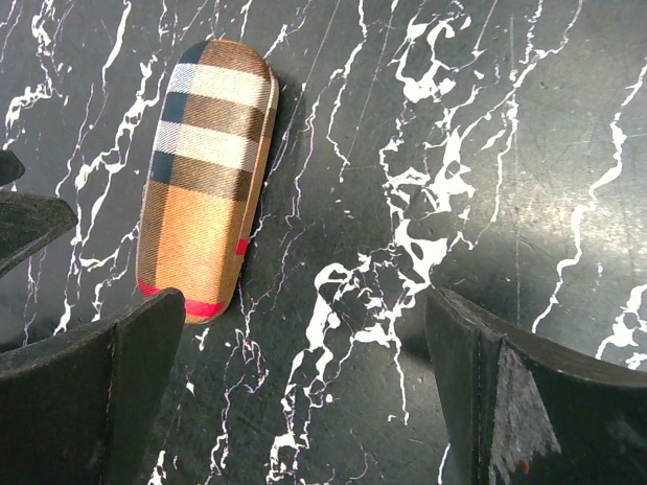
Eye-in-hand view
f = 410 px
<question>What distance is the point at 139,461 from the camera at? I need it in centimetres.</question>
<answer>10.8 cm.</answer>
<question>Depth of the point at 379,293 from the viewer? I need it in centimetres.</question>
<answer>21.5 cm.</answer>
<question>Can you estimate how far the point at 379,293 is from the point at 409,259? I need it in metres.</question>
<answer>0.023 m.</answer>
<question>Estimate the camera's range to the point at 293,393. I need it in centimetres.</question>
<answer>23.5 cm.</answer>
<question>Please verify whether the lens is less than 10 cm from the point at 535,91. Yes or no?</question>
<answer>No.</answer>
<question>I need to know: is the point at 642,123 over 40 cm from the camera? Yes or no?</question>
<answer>No.</answer>
